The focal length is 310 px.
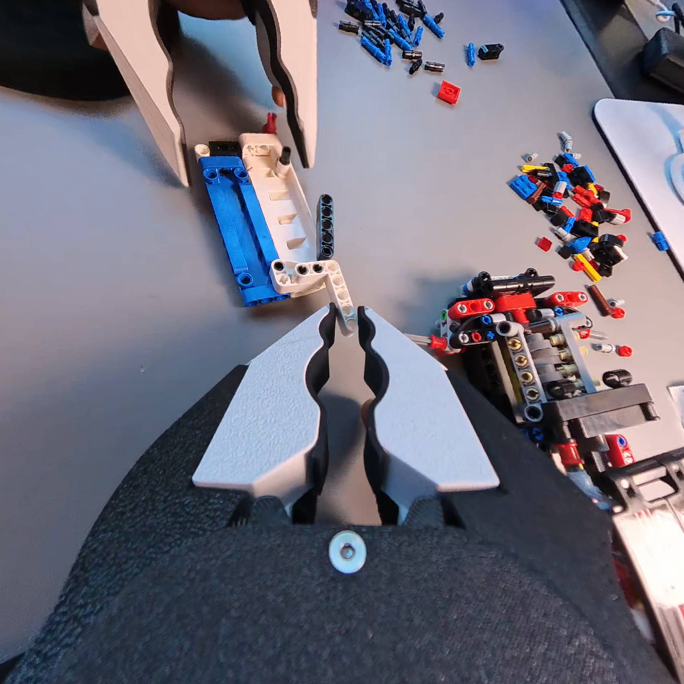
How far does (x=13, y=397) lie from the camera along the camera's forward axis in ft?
0.43

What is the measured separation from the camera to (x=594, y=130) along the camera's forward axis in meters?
0.27

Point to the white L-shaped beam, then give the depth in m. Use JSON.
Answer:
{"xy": [306, 272], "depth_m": 0.149}

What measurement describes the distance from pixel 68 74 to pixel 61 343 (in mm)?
150

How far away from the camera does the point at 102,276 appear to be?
0.15 m

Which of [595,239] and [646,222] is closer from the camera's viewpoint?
[595,239]

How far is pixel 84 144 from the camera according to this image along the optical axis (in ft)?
0.56

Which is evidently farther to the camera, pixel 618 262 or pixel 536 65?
pixel 536 65

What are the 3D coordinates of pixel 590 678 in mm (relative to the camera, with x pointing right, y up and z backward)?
(31, -42, -38)

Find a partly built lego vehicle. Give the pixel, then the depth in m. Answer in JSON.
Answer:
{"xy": [538, 347], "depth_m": 0.149}

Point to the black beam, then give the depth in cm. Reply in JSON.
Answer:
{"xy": [325, 226], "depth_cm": 16.3}

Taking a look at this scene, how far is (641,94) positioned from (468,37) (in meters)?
0.20

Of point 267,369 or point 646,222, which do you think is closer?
point 267,369

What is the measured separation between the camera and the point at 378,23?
24.8cm

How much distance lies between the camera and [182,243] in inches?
6.49

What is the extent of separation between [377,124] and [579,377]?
0.21m

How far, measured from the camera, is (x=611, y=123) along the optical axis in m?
0.28

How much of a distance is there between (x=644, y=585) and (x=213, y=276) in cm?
20.3

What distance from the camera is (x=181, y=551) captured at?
2.01 inches

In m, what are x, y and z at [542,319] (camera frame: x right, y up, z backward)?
(0.111, 0.013, -0.165)

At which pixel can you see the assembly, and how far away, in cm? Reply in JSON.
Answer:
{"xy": [257, 224], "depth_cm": 16.4}
